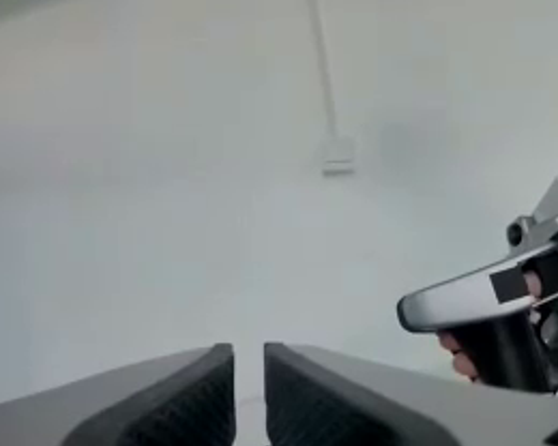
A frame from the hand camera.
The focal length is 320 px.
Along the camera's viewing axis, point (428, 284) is 82.0 centimeters out.
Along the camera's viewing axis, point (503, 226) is 82.2 centimeters out.
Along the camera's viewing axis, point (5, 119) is 87.4 centimeters out.
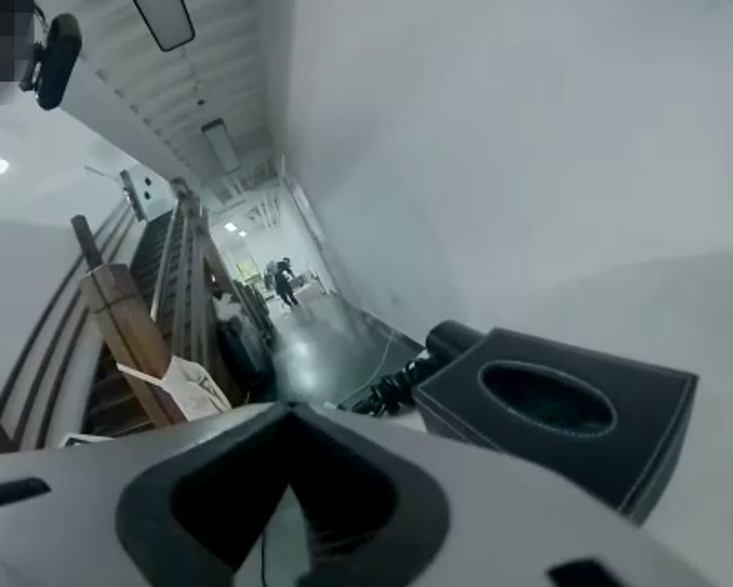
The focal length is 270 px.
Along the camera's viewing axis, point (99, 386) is 155.4 centimeters out.
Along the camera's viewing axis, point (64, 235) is 189.4 centimeters out.
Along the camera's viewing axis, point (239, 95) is 201.6 centimeters out.
